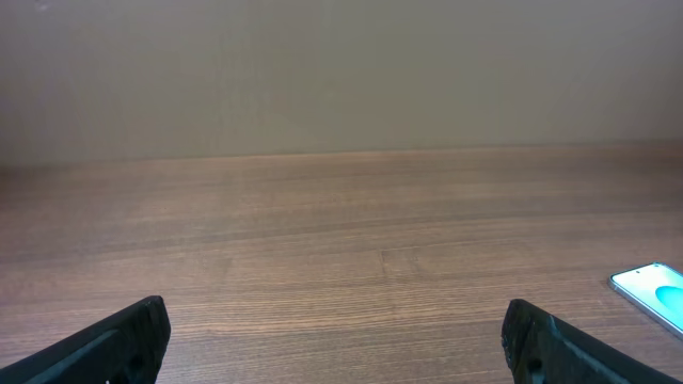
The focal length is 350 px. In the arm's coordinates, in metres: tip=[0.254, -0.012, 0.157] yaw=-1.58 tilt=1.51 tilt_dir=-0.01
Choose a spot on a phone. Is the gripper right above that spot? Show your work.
Phone: pixel (648, 284)
Going straight down, the gripper lands: below the picture
Offset right in the picture ≈ 0.292 m
Offset up in the picture ≈ 0.176 m
Picture right, in the arm's axes = (cos(yaw), sin(yaw)) = (cos(-1.58), sin(-1.58)) = (-0.009, -1.000)
Picture up, in the arm's axes = (-sin(yaw), cos(yaw)) = (1.000, -0.009)
Move = offset right × picture right + offset up × picture up = 0.292 × (-0.009, -1.000) + 0.176 × (1.000, -0.009) = (0.173, -0.294) m
New position = tip + move = (0.254, -0.012) + (0.173, -0.294) = (0.427, -0.306) m
Distance to move = √(0.173² + (-0.294)²) = 0.341 m
Lined up (within 0.02 m)? 0.341 ≥ 0.02, so no
